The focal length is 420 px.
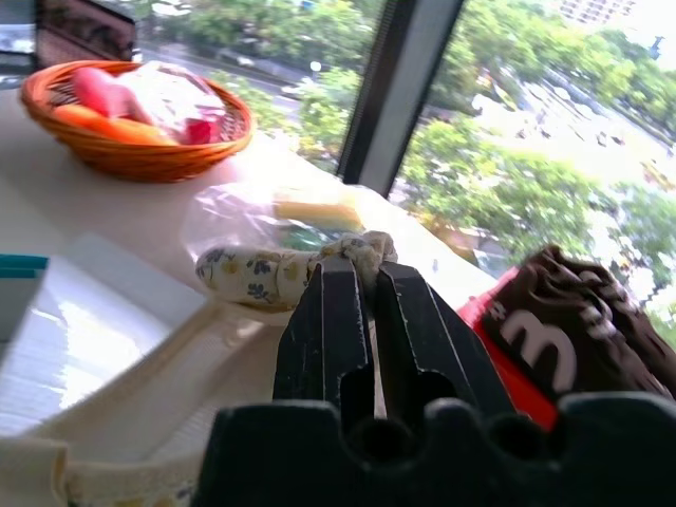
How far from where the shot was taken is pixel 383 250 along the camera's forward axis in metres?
0.108

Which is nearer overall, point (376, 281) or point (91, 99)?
point (376, 281)

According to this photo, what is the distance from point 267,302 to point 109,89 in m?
0.437

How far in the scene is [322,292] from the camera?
8.0cm

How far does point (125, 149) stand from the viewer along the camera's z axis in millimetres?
397

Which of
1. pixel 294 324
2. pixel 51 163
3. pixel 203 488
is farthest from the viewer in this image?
pixel 51 163

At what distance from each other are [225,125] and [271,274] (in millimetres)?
436

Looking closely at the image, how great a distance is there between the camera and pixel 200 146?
17.04 inches

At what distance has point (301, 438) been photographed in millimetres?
53

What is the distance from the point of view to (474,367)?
0.216 ft

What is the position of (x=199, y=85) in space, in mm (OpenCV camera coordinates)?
(-176, -221, 543)

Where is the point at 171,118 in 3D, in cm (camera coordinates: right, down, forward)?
(-18.8, -15.6, 48.1)

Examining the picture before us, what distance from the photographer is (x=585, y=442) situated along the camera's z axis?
50 mm

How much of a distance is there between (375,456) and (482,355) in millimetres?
24

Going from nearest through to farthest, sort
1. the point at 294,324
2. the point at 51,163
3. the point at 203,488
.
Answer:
the point at 203,488
the point at 294,324
the point at 51,163

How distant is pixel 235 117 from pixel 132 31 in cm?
35.0

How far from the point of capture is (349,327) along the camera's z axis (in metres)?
0.070

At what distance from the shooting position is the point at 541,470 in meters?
0.050

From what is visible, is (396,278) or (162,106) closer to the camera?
(396,278)

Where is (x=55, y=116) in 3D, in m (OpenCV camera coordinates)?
(-0.261, -0.128, 0.386)

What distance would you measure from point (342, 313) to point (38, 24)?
99.9 cm

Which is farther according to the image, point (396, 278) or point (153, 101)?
point (153, 101)
